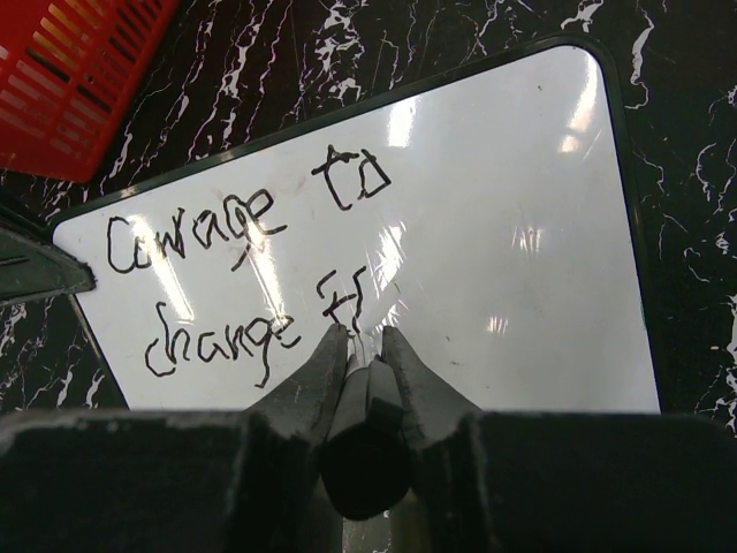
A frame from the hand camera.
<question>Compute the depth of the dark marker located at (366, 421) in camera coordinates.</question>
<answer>Approximately 7.4 cm.</answer>
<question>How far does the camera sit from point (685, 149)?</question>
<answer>Approximately 28.7 cm.</answer>
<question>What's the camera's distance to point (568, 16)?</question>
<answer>Approximately 34.5 cm.</answer>
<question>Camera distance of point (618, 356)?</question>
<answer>Approximately 20.3 cm.</answer>
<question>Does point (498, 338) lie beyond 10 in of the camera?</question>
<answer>No.</answer>
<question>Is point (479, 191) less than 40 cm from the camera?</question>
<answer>Yes.</answer>
